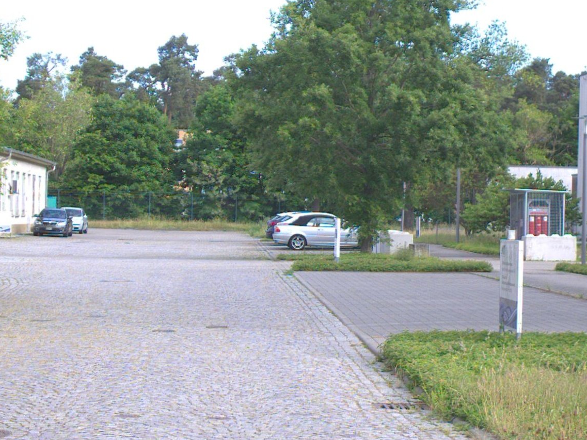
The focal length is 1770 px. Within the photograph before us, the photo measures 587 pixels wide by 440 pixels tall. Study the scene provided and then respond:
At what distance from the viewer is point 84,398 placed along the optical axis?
15016 millimetres

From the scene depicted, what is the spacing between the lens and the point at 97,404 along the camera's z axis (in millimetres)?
14582

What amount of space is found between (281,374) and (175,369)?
108 cm

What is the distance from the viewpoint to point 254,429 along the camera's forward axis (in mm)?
13271

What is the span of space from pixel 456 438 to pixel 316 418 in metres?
1.58

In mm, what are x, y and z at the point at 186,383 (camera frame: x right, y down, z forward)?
(-1015, 1542, 16813)

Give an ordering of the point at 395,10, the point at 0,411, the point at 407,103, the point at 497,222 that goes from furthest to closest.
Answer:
the point at 497,222, the point at 395,10, the point at 407,103, the point at 0,411

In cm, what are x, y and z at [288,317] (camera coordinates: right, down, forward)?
(-7, 148, 2708)

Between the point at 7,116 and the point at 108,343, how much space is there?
8114 mm

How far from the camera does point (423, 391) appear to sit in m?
16.7

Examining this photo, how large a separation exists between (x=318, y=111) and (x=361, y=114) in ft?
18.6

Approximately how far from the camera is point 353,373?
60.7 feet

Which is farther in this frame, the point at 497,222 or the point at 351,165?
the point at 497,222

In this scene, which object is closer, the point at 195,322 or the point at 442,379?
the point at 442,379

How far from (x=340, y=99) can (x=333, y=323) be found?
28.2m

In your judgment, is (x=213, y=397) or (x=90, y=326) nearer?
(x=213, y=397)

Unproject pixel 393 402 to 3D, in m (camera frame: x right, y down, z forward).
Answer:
(0.90, 1.63, 15.88)

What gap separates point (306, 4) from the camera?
186ft

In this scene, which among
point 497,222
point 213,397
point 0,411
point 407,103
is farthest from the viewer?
point 497,222

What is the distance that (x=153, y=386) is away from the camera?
16267mm

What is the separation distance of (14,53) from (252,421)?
572 inches

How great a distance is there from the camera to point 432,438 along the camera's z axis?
42.4ft

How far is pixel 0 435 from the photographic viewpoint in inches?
492
